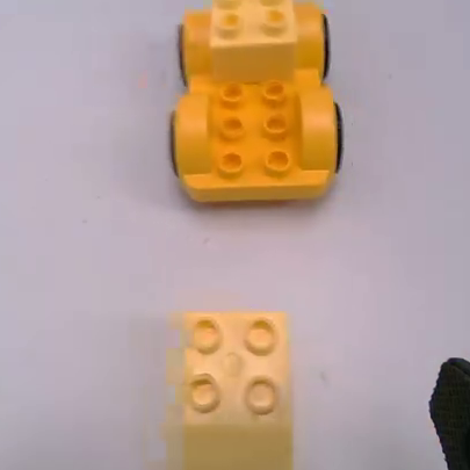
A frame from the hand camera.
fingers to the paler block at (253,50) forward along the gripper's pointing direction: 4.1 inches
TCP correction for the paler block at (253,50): right 0.6 inches and up 2.2 inches
